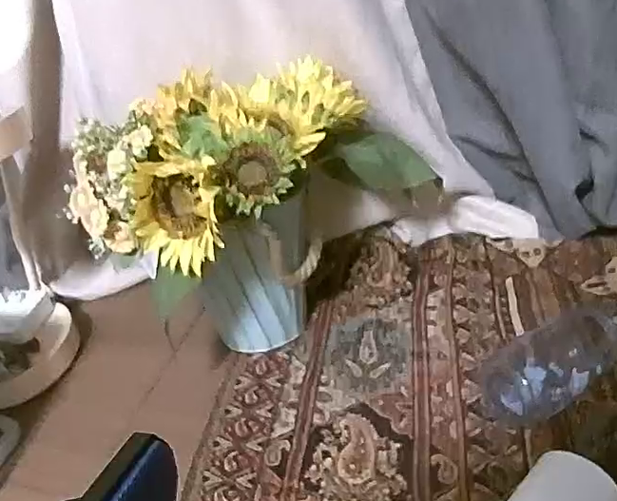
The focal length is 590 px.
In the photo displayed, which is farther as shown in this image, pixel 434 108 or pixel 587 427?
pixel 434 108

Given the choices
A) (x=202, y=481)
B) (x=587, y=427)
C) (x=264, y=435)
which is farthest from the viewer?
(x=264, y=435)

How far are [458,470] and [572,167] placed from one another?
337 millimetres

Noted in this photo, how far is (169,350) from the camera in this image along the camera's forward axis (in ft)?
2.08

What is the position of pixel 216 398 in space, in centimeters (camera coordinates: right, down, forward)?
(-9.2, 14.1, 54.7)

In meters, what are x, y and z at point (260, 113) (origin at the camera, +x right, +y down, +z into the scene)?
(-0.043, -0.117, 0.493)

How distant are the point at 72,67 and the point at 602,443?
0.69 metres

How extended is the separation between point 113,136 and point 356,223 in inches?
11.93

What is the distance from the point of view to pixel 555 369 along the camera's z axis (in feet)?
1.37

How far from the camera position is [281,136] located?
1.559 ft

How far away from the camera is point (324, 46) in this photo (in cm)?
56.0

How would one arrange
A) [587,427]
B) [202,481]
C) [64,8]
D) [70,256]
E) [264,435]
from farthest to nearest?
[70,256]
[64,8]
[264,435]
[202,481]
[587,427]

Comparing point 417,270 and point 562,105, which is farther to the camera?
point 417,270

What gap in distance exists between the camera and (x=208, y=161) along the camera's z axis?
41.7 cm

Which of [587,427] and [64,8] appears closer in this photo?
[587,427]

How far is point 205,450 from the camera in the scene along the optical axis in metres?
0.49

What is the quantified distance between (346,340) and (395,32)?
1.088ft

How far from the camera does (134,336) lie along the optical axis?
671mm

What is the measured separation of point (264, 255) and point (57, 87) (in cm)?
40.6

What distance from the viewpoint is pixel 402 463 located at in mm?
435

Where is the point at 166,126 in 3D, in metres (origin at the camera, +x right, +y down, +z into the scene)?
(-0.117, -0.099, 0.458)

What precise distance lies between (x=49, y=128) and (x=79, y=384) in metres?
0.34

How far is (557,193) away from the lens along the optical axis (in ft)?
1.93
